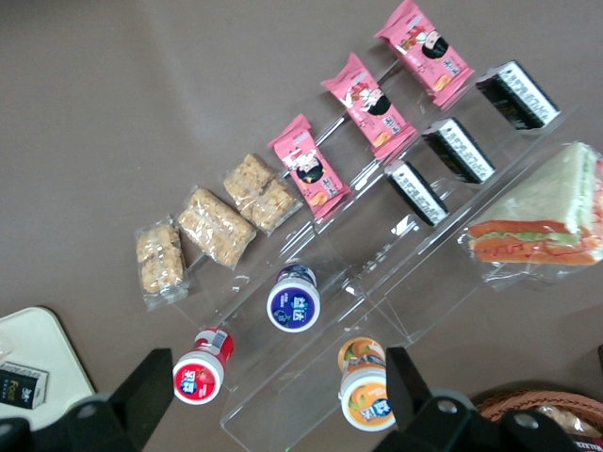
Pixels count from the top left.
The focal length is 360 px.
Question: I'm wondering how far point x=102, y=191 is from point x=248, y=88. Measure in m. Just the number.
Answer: 0.263

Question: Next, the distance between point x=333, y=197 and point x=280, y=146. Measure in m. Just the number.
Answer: 0.092

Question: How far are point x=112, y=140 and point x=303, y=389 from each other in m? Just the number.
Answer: 0.472

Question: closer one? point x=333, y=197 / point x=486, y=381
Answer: point x=333, y=197

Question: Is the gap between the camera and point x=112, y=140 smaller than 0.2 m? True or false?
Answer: False

